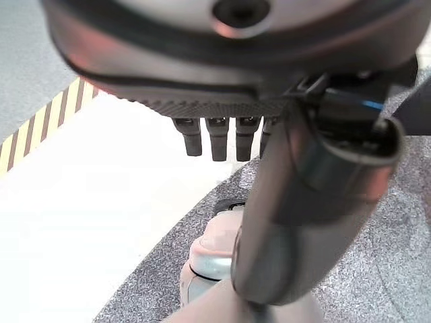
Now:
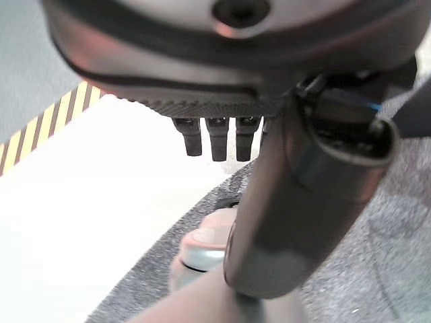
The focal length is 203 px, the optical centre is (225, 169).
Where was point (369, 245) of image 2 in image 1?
[369, 241]
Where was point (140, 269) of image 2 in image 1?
[141, 272]
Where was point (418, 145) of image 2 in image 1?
[419, 140]
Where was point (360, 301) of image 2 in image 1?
[361, 296]
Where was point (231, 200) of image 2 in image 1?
[230, 201]
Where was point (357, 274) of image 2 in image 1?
[358, 270]
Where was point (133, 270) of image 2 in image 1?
[134, 273]
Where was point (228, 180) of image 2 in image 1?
[227, 181]
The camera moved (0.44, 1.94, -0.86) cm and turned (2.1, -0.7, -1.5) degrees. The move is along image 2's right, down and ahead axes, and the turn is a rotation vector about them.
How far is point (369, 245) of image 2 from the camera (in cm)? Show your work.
In image 1: (369, 241)
Lens distortion: small
With the camera's turn undone = (369, 241) rotated by (-2.1, 0.7, 1.5) degrees = (373, 254)
Shift in y = 254 - 245 = 9 px, too small to triangulate
Depth by eye ~ 47.9 cm
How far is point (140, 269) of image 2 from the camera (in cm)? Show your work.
In image 1: (141, 272)
Lens distortion: small
With the camera's turn undone = (141, 272) rotated by (-2.1, 0.7, 1.5) degrees = (140, 279)
Shift in y = 279 - 269 = 10 px
Pixels from centre = 279 - 169 = 110 px
Depth = (focal length * move down - pixels from centre * move ahead) / shift = (203 * 1.94 - 110 * (-0.86)) / 10 = (393.82 - (-94.6)) / 10 = 488.42 / 10 = 48.8 cm
